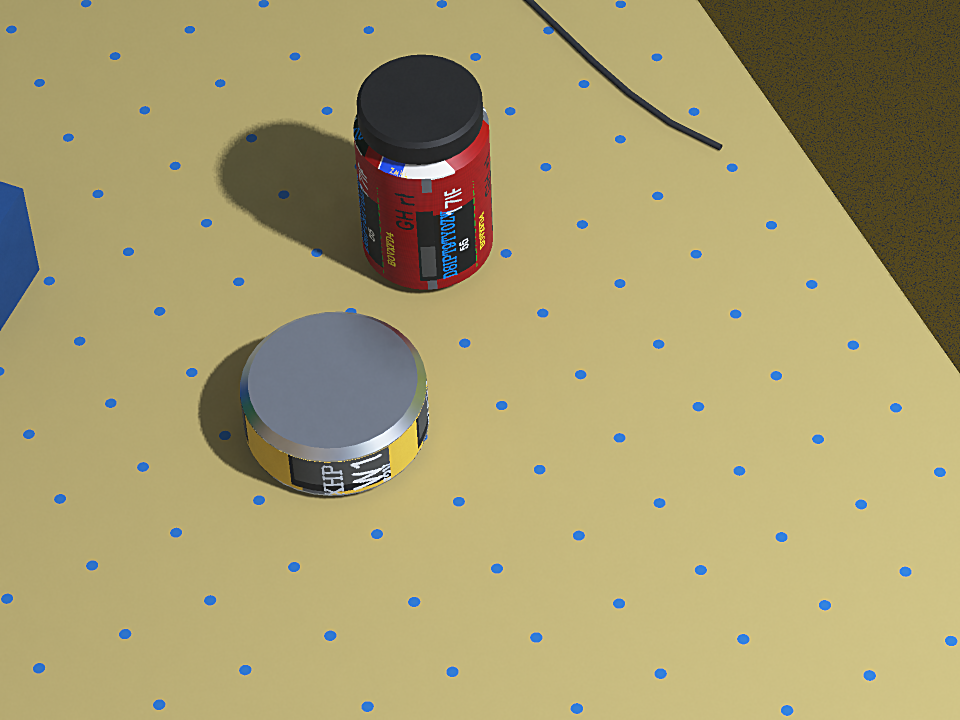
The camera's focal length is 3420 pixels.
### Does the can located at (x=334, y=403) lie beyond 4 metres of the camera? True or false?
false

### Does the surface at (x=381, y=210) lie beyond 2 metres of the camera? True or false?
false

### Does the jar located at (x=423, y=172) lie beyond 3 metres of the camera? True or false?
false

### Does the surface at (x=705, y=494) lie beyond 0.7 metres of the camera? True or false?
true

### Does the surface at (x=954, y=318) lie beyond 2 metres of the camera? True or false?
true

